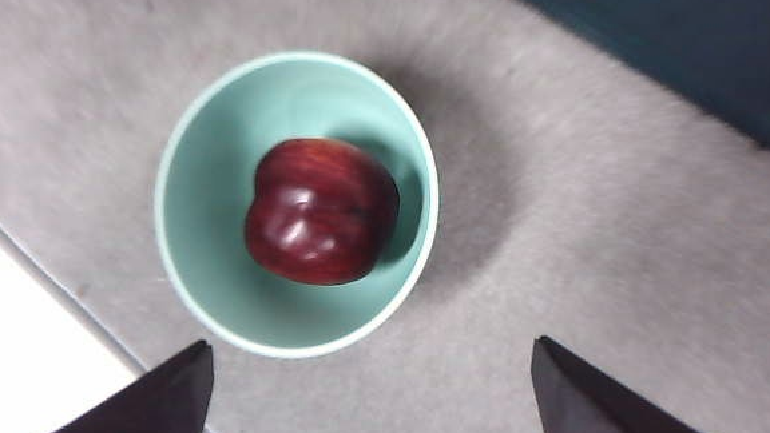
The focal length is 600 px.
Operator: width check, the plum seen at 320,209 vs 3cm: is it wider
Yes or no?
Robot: Yes
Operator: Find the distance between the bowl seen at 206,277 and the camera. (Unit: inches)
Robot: 10.5in
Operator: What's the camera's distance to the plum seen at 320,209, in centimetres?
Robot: 23.3cm
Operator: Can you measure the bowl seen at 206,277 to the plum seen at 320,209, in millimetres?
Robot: 69mm
